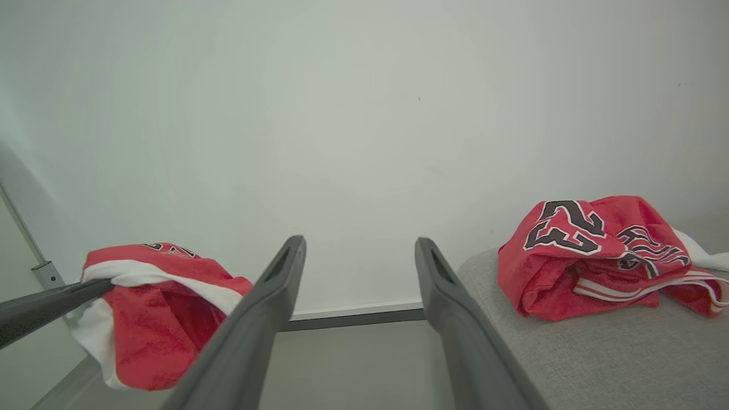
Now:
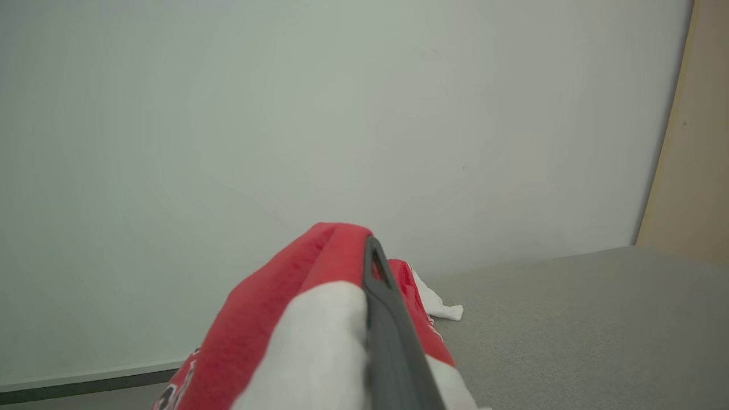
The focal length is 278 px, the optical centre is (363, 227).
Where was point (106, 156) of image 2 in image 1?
[275, 123]
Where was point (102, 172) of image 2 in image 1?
[273, 139]
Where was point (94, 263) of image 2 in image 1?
[274, 223]
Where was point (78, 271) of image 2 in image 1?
[262, 230]
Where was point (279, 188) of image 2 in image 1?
[432, 133]
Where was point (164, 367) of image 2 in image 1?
[331, 314]
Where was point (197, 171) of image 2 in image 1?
[351, 126]
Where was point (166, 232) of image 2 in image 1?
[328, 190]
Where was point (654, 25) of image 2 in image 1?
out of view
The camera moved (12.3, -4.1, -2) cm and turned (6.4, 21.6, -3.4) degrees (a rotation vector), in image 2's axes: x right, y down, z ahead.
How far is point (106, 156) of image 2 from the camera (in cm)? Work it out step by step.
Same point in image 1: (275, 123)
Lens distortion: too large to triangulate
Depth by eye ≈ 56.3 cm
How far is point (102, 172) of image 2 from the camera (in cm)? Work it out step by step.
Same point in image 1: (273, 139)
Lens distortion: too large to triangulate
Depth by eye ≈ 56.8 cm
